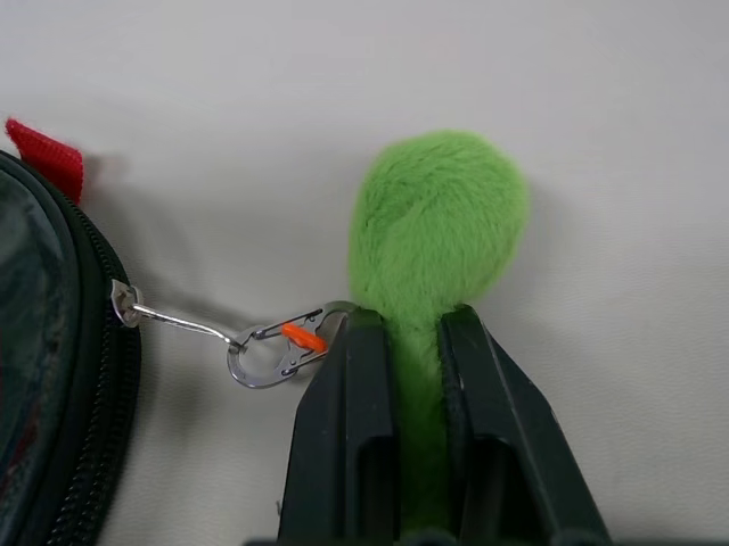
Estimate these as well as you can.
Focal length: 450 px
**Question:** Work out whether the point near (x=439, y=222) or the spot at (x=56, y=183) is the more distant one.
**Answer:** The farther one is the spot at (x=56, y=183).

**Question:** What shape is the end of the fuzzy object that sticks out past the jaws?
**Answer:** It is a rounded bulb that narrows toward the jaws.

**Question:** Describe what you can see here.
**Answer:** Dark gripper jaws hold a fuzzy bright green object over a pale surface, with a metal clip beside it and a dark zippered case at the left edge.

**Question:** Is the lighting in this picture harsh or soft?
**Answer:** The lighting is soft, with only faint, blurry shadows on the pale surface.

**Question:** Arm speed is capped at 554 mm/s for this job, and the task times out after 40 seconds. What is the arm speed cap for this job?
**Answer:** The arm speed cap is 554 mm/s.

